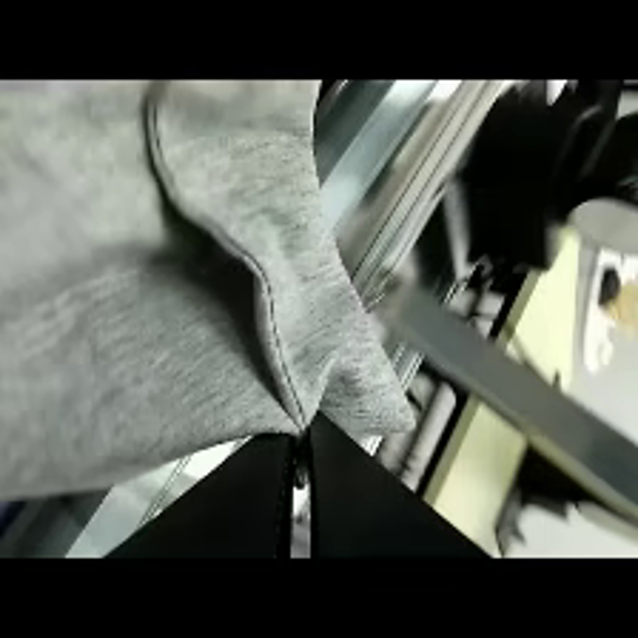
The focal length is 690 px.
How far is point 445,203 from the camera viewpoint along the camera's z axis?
1.800ft

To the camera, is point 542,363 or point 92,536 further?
point 542,363

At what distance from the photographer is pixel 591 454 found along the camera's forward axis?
1.264ft

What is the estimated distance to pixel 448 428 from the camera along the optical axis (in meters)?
0.749

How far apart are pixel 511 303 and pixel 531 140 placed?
305 millimetres

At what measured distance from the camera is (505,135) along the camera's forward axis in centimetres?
53.5

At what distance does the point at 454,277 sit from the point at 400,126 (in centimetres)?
19.7

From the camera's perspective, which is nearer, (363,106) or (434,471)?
(363,106)

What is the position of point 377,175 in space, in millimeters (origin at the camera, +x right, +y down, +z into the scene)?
(54, -105, 464)

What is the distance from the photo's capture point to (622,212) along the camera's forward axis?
503 mm

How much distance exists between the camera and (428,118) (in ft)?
1.692

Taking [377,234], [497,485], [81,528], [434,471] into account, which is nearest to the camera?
[81,528]

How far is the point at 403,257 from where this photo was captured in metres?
0.501

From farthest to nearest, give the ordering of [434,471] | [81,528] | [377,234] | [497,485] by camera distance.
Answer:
[497,485], [434,471], [377,234], [81,528]

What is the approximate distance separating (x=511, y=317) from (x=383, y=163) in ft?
1.294

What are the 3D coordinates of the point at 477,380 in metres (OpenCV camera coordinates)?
(0.111, 0.031, 0.425)

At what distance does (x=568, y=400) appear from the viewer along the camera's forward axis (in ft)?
1.346

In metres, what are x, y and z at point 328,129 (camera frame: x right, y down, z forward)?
(0.019, -0.123, 0.418)

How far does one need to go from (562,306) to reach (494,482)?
28.2 centimetres

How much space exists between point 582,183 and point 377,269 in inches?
7.05

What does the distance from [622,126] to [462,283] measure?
189 mm

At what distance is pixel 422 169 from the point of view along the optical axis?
1.712 ft
